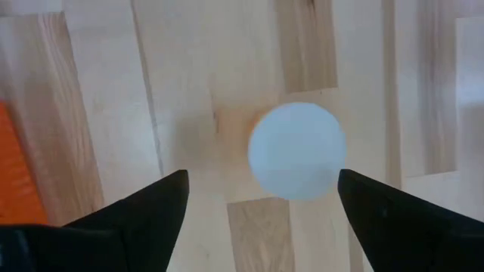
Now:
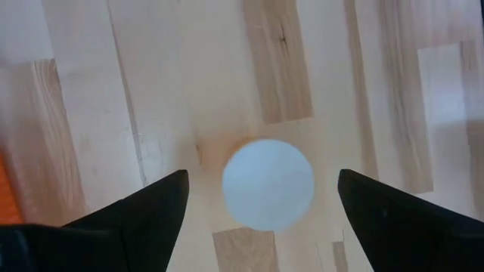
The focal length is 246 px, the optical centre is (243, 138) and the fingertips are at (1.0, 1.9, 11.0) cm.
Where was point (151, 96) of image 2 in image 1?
[167, 58]
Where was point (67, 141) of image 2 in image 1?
[78, 102]
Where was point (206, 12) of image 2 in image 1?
out of view
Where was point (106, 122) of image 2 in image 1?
[119, 84]
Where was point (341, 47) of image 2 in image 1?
[373, 12]
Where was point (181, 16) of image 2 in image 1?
out of view
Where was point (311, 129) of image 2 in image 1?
[335, 100]
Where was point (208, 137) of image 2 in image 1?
[226, 105]
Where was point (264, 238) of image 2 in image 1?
[279, 209]
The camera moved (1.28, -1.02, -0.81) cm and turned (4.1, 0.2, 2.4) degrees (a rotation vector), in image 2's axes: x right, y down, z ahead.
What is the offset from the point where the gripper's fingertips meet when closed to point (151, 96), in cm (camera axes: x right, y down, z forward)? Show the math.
Same point in image 1: (167, 58)
Lens distortion: small
Without the rotation = (167, 58) rotated by (-4.1, -0.2, -2.4) degrees = (165, 80)
Parallax in y = 80 - 96 = -16 px
Pixels from centre = 80 - 138 = -58 px
Depth = (focal length * move down - pixels from centre * move ahead) / parallax = (246 * (-1.02) - (-58) * (-0.81)) / (-16) = (-250.92 - 46.98) / (-16) = -297.9 / (-16) = 18.6 cm
Right of the camera = (x - centre x) * depth / focal length = (151 - 243) * 18.6 / 246 = -7.0 cm
Down from the camera = (y - centre y) * depth / focal length = (96 - 138) * 18.6 / 246 = -3.2 cm
Offset = (right, down, depth) - fingertips = (-7.0, -3.2, 18.6) - (1.0, 1.9, 11.0) = (-8.0, -5.1, 7.6) cm
Between the fingers? no
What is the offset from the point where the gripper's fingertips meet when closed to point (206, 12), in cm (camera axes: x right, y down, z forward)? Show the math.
Same point in image 1: out of view, so can't triangulate
Depth by eye ≈ 17.5 cm
Right of the camera = (x - centre x) * depth / focal length = (206 - 243) * 17.5 / 246 = -2.6 cm
Down from the camera = (y - centre y) * depth / focal length = (12 - 138) * 17.5 / 246 = -9.0 cm
Offset = (right, down, depth) - fingertips = (-2.6, -9.0, 17.5) - (1.0, 1.9, 11.0) = (-3.6, -10.9, 6.5) cm
Between the fingers? no
